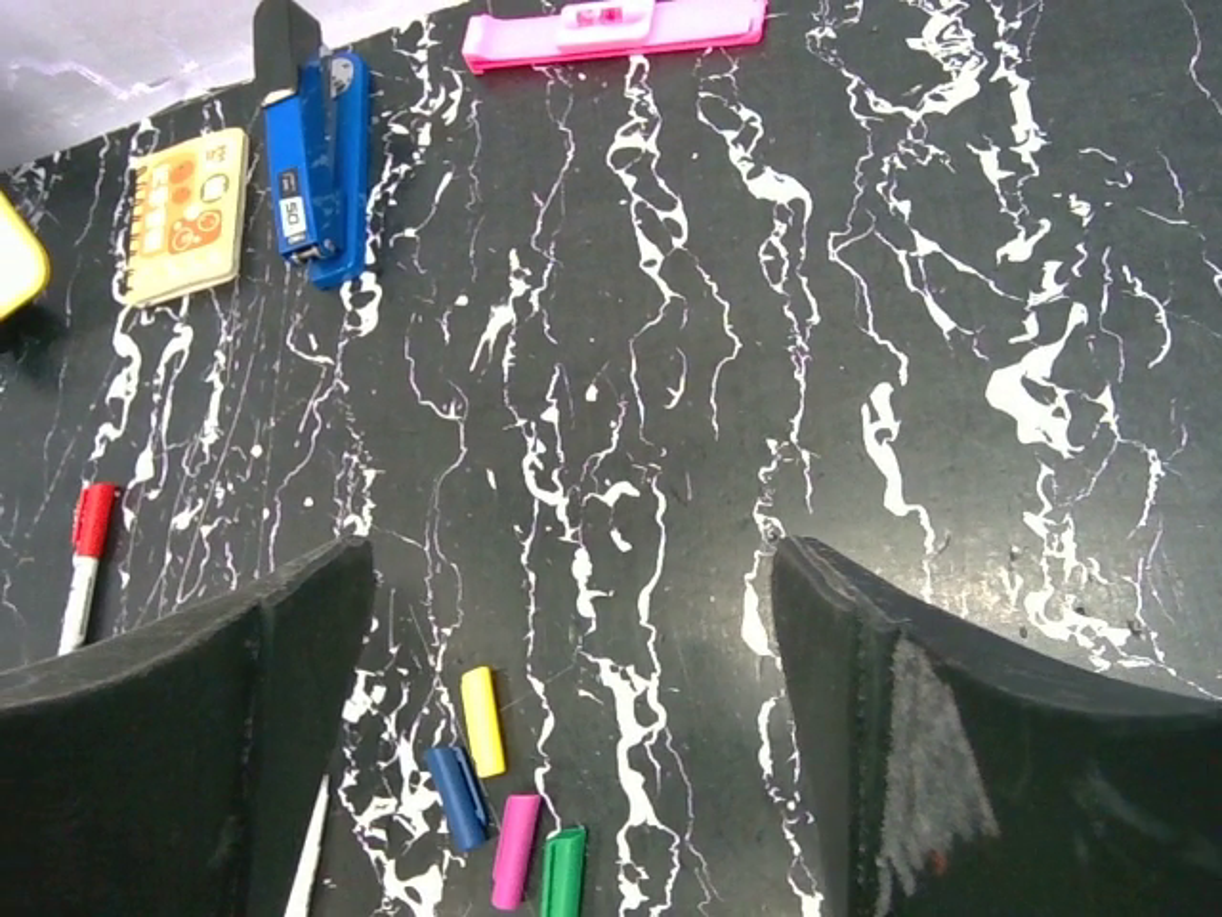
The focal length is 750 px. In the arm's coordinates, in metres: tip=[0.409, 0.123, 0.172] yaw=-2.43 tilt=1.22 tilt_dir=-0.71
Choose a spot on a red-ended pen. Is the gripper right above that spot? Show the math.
Red-ended pen: pixel (96, 505)
Spot straight below the gripper: (733, 624)
Gap right in the picture: about -0.344 m
Gap up in the picture: about 0.075 m
Picture right, in the arm's axes = (cos(yaw), sin(yaw)) = (cos(-2.43), sin(-2.43)) = (-0.757, -0.653)
Picture up, in the arm's axes = (-sin(yaw), cos(yaw)) = (0.653, -0.757)
Move = gap right * picture right + gap up * picture up = -0.344 * (-0.757, -0.653) + 0.075 * (0.653, -0.757) = (0.309, 0.168) m
Target = tip + move = (0.409, 0.123) + (0.309, 0.168) = (0.718, 0.291) m
Distance to move = sqrt(0.309^2 + 0.168^2) = 0.352 m
Lined up (within 0.02 m)? 0.352 >= 0.02, so no
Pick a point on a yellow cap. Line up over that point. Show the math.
Yellow cap: pixel (478, 682)
Spot straight below the gripper: (733, 624)
Gap right in the picture: about -0.103 m
Gap up in the picture: about -0.020 m
Picture right, in the arm's axes = (cos(yaw), sin(yaw)) = (cos(-2.43), sin(-2.43)) = (-0.757, -0.653)
Picture up, in the arm's axes = (-sin(yaw), cos(yaw)) = (0.653, -0.757)
Move = gap right * picture right + gap up * picture up = -0.103 * (-0.757, -0.653) + (-0.020) * (0.653, -0.757) = (0.065, 0.082) m
Target = tip + move = (0.409, 0.123) + (0.065, 0.082) = (0.474, 0.205) m
Distance to move = sqrt(0.065^2 + 0.082^2) = 0.105 m
Already lined up (within 0.02 m)? 0.105 >= 0.02, so no
